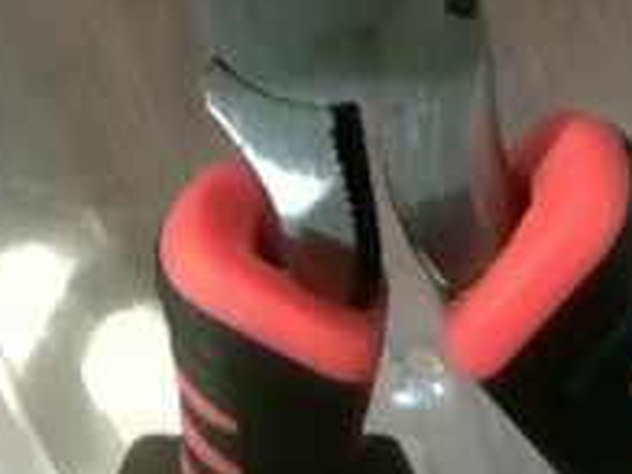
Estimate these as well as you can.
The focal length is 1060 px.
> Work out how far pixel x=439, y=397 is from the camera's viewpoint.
0.208 metres
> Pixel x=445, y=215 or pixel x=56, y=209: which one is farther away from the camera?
Pixel x=56, y=209
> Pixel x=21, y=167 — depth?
0.192 metres
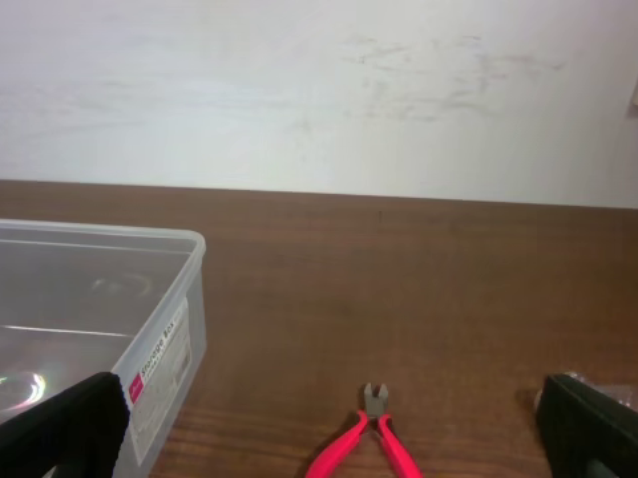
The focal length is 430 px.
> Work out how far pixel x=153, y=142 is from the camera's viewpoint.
0.633 metres
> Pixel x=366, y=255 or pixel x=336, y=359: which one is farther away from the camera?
Pixel x=366, y=255
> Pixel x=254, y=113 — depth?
0.592 metres
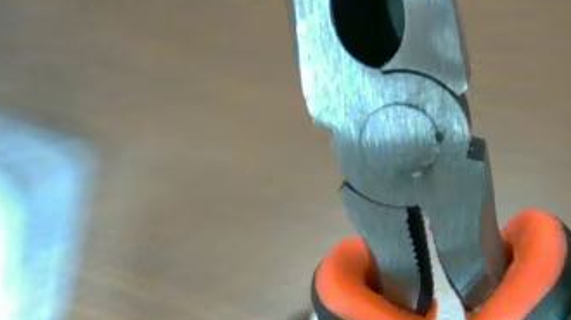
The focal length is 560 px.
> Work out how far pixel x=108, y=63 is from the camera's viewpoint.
0.269 metres
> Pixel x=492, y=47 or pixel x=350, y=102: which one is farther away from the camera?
Pixel x=492, y=47
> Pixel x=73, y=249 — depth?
0.290 metres
